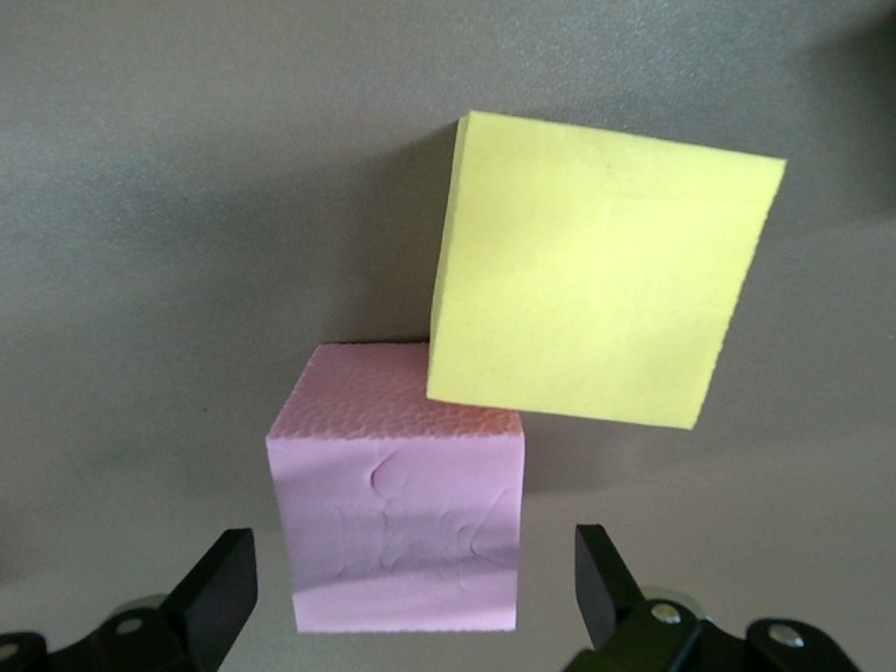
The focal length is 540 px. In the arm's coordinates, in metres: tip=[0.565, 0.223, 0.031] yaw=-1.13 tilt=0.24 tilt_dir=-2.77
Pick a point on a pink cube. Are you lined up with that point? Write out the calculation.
Pink cube: pixel (401, 518)
Going straight down, the gripper lands at: (415, 535)
Gap right in the picture ≈ -0.002 m
Gap up in the picture ≈ 0.026 m
Picture right, in the arm's axes = (cos(yaw), sin(yaw)) = (cos(-1.13), sin(-1.13)) = (0.427, -0.904)
Picture up, in the arm's axes = (-sin(yaw), cos(yaw)) = (0.904, 0.427)
Move = gap right * picture right + gap up * picture up = -0.002 * (0.427, -0.904) + 0.026 * (0.904, 0.427) = (0.023, 0.013) m
New position = tip + move = (0.565, 0.223) + (0.023, 0.013) = (0.588, 0.236) m
Distance to move = sqrt(0.023^2 + 0.013^2) = 0.026 m
Lined up (within 0.02 m)? 0.026 >= 0.02, so no
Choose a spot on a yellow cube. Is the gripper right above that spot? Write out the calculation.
Yellow cube: pixel (604, 266)
Going straight down, the gripper lands at: (415, 535)
Gap right in the picture ≈ 0.041 m
Gap up in the picture ≈ 0.089 m
Picture right, in the arm's axes = (cos(yaw), sin(yaw)) = (cos(-1.13), sin(-1.13)) = (0.427, -0.904)
Picture up, in the arm's axes = (-sin(yaw), cos(yaw)) = (0.904, 0.427)
Move = gap right * picture right + gap up * picture up = 0.041 * (0.427, -0.904) + 0.089 * (0.904, 0.427) = (0.098, 0.001) m
New position = tip + move = (0.565, 0.223) + (0.098, 0.001) = (0.663, 0.224) m
Distance to move = sqrt(0.098^2 + 0.001^2) = 0.098 m
Lined up (within 0.02 m)? 0.098 >= 0.02, so no
